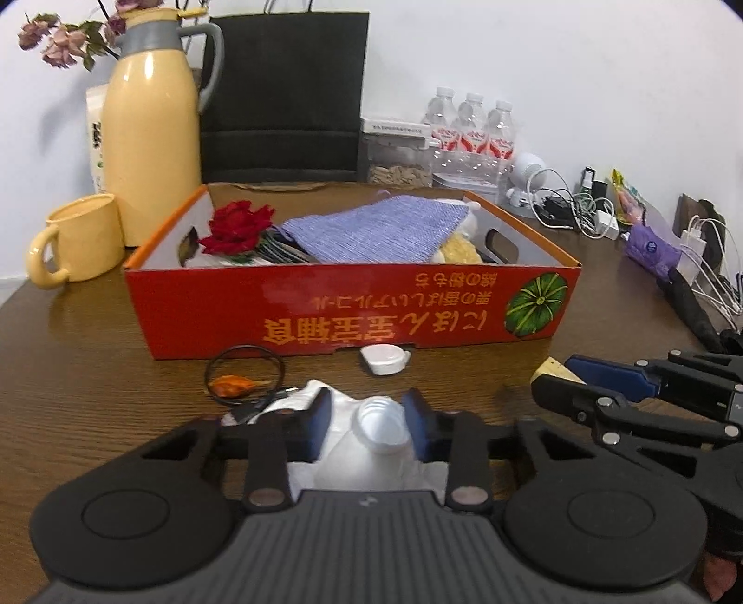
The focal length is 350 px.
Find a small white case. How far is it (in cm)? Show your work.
Pixel: (385, 359)
Opposite edges: (364, 362), (410, 356)
Size in pixels = √((410 − 364)² + (362 − 356)²) = 46 px
True size ≈ 3.1 cm
Depth = focal length × true size ÷ size in pixels = 350 × 3.1 ÷ 46 = 23.6 cm
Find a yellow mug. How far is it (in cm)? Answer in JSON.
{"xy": [77, 242], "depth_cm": 26.7}
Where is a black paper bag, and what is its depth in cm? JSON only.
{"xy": [283, 93], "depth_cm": 43.5}
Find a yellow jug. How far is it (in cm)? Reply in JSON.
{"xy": [148, 125], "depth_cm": 29.8}
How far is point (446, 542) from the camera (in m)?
0.05
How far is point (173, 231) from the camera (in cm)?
24.8
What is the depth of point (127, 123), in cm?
28.4
